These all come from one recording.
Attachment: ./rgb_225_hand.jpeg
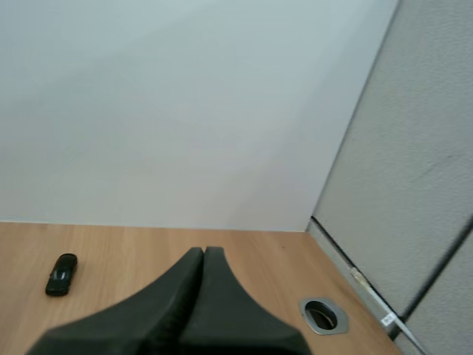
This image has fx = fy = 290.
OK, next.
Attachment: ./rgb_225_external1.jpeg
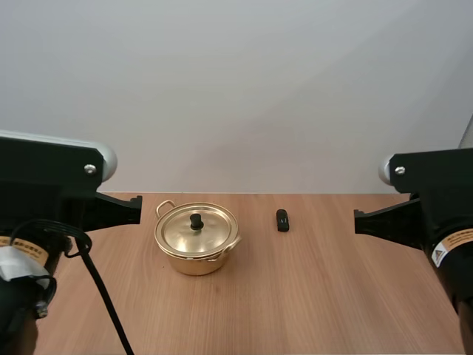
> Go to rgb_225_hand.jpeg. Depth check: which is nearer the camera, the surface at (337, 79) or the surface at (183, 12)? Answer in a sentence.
Of the surface at (337, 79) and the surface at (183, 12), the lower depth value goes to the surface at (183, 12).
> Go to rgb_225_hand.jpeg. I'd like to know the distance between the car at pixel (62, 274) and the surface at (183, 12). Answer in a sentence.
The distance of the car at pixel (62, 274) from the surface at (183, 12) is about 15.9 inches.
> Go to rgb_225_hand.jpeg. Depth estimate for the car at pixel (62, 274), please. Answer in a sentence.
The distance between the lens and the car at pixel (62, 274) is 15.5 inches.
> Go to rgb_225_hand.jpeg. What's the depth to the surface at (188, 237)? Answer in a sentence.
The surface at (188, 237) lies at roughly 22.2 inches from the camera.
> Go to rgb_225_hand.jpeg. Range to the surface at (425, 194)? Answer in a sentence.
By my estimate, the surface at (425, 194) is 16.7 inches from the camera.
